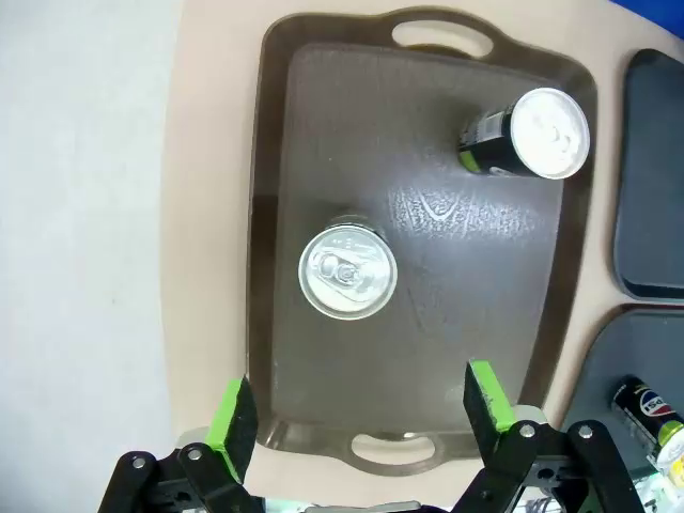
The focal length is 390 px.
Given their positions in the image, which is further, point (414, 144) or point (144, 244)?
point (144, 244)

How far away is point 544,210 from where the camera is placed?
0.31 metres

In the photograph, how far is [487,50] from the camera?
28.2 cm

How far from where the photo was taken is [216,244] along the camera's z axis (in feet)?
1.09

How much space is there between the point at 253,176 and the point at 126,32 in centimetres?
21.3

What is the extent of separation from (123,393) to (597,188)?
1.808 feet

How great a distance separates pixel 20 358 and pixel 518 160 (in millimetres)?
610

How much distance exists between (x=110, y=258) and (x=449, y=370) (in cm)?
35.1

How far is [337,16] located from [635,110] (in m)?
0.30

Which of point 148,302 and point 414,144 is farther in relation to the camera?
point 148,302

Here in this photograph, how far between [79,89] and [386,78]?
30.5 centimetres

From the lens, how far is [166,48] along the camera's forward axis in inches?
11.57

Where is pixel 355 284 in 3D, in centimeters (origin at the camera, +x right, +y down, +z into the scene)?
(0.7, 1.2, 21.0)

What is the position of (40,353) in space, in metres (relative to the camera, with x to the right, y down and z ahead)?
(-0.391, 0.118, 0.384)

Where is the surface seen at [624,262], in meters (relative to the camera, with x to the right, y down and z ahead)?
(0.289, 0.001, 0.322)

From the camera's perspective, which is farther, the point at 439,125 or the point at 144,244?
the point at 144,244

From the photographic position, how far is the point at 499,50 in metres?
0.27

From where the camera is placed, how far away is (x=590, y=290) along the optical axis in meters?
0.33

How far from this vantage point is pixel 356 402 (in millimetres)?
360

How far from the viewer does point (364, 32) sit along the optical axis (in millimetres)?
277

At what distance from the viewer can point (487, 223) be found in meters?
0.32
